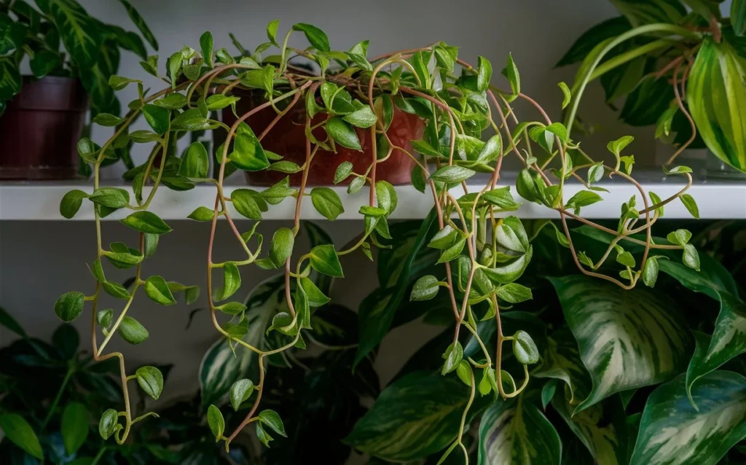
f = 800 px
The camera sees the trailing vine at a depth of 50.9 centimetres.
The surface at column 297, row 120 and the brown plastic pot @ column 325, row 159 are 3.4 centimetres apart.
A string stretched from the surface at column 48, row 159 to the trailing vine @ column 342, row 124 would measure 31.1 centimetres.
The z-distance from the camera to the variegated leaf @ column 623, row 335 is 58.2 centimetres.
The depth of the surface at column 48, row 205 is 56.1 centimetres.
Of the two, the brown plastic pot @ column 325, row 159 and the green stem @ column 614, row 44, the one nearest the camera is the brown plastic pot.
Between the surface at column 48, row 159 and the surface at column 297, row 120, the object deeper in the scene is the surface at column 48, row 159.
The surface at column 469, row 268 has a depth from the camera of 50.4 centimetres.
